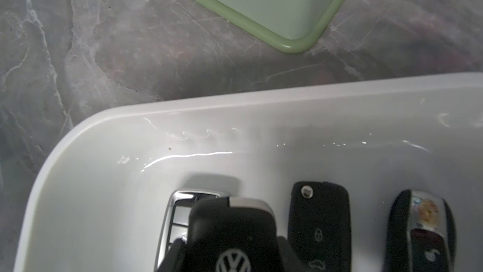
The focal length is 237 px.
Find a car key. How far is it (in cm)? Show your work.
Pixel: (231, 262)
Endpoints: (184, 265), (280, 265)
Apparent size = 280 - 184 = 96 px
Physical size ≈ 3.0 cm
Distance = focal length * physical size / apparent size = 237 * 3.0 / 96 = 7.4 cm
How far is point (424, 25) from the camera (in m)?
0.16
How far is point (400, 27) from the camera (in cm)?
16.6
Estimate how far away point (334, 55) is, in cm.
17.0
